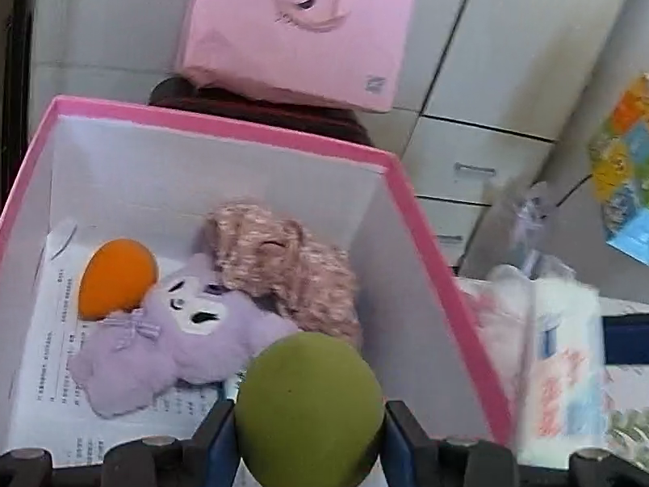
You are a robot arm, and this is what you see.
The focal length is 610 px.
**Question:** is the orange ball at (120, 273) more than 0.8 inches across
**Answer:** Yes.

**Question:** in terms of distance from the camera, is the green ball at (308, 408) farther or closer than the orange ball at (120, 273)?
**Answer:** Closer.

**Question:** Please say whether the green ball at (308, 408) appears left or right of the pink storage box at (106, 170) in the photo.
**Answer:** Right.

